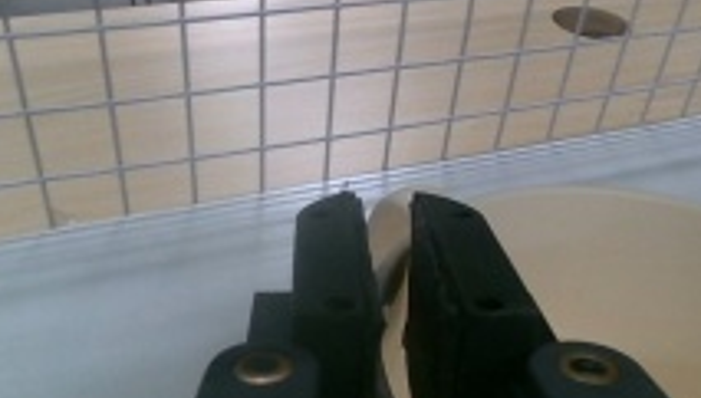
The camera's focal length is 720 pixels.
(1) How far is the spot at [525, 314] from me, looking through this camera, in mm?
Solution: Somewhere near 76 millimetres.
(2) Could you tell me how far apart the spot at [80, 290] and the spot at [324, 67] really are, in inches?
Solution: Just about 8 inches.
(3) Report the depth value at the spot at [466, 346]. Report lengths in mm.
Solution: I'd say 77 millimetres.
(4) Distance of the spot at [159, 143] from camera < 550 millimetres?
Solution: Yes.
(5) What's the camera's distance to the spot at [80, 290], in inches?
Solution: 9 inches.
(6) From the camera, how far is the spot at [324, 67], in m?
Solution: That's 0.38 metres.
